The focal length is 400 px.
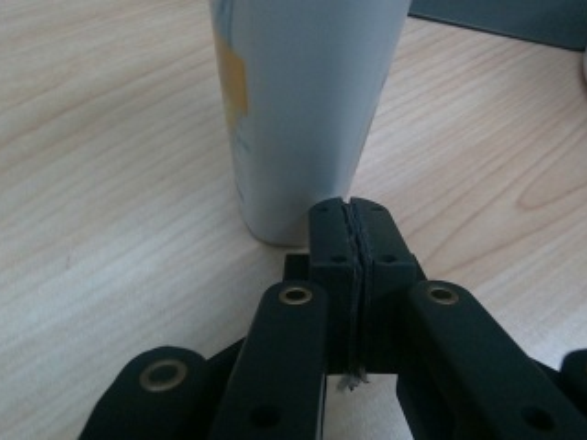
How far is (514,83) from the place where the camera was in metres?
0.165

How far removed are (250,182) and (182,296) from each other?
0.154 ft

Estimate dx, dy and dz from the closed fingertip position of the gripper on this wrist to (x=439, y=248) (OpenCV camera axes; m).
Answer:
(0.034, 0.002, 0.015)

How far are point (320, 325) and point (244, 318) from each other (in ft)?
0.183

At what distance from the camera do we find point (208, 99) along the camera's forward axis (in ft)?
0.498

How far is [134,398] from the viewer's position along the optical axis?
0.054m

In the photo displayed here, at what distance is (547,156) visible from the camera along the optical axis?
14.8 cm

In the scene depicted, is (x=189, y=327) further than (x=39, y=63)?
No

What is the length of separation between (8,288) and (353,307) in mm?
101

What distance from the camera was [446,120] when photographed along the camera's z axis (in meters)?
0.154

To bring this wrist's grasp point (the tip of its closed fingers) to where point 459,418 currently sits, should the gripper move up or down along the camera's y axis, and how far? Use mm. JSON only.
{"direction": "down", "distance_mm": 19}

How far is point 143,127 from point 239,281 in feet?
0.224

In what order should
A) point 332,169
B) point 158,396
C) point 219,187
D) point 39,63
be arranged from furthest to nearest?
point 39,63, point 219,187, point 332,169, point 158,396

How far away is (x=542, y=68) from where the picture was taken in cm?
17.0

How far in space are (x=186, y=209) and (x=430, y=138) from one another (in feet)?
0.304

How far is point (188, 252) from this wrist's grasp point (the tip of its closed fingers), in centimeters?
4.7

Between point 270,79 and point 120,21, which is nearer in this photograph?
point 270,79

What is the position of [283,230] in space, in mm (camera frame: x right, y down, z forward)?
(-3, 3, 106)

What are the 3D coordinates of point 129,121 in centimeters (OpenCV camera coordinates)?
(-5.9, -3.5, 14.5)

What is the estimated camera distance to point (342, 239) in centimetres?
8.2

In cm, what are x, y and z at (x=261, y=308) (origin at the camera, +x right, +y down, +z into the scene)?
(-0.5, 1.5, 6.8)

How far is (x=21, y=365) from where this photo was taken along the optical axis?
0.350 ft

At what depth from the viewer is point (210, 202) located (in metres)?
0.132

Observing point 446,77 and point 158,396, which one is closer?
point 158,396

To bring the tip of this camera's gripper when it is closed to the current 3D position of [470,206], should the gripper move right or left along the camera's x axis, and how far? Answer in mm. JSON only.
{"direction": "right", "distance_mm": 48}

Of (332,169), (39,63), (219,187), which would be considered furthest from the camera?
(39,63)

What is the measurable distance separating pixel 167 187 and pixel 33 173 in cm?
4.4
